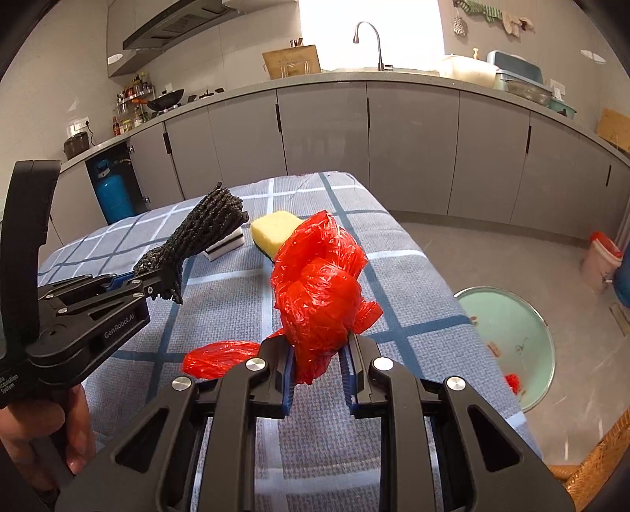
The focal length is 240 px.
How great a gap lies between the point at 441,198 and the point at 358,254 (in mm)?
1200

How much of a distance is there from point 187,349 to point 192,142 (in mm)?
1444

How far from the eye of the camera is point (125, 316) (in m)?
0.094

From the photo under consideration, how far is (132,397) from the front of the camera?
139 mm

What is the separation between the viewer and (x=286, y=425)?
131mm

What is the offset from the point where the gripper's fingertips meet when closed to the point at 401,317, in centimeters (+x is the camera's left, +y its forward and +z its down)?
(-7.3, 6.8, 1.4)

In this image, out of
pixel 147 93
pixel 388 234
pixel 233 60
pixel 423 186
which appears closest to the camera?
pixel 388 234

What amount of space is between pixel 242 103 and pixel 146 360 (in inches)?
49.26

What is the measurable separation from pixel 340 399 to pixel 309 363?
0.079 metres

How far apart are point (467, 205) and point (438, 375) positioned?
1202 millimetres

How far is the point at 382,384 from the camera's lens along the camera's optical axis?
0.070 m

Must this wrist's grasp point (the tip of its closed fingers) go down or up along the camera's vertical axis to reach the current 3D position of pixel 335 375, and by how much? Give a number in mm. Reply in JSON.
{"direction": "down", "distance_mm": 47}

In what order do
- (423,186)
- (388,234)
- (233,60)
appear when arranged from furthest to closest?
1. (233,60)
2. (423,186)
3. (388,234)

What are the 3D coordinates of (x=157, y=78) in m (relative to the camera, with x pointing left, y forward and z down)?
(1.483, 1.429, -1.695)

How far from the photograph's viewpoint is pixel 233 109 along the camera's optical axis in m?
1.051

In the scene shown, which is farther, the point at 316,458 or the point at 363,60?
the point at 363,60

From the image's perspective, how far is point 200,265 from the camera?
0.928ft

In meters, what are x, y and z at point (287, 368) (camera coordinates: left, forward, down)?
(0.010, 0.079, 0.038)

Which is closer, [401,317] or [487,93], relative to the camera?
[401,317]

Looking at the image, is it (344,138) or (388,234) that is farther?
(344,138)

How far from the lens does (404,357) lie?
6.47 inches

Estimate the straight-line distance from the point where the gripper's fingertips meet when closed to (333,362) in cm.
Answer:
5.8

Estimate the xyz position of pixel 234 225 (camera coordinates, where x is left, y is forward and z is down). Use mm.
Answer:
(62, 178, -26)

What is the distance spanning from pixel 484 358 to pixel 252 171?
1.343 m

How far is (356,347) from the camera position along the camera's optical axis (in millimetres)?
86

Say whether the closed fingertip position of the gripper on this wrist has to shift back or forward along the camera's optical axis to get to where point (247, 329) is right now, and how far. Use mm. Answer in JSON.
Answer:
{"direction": "forward", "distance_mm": 74}

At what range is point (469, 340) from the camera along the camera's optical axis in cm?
16.5
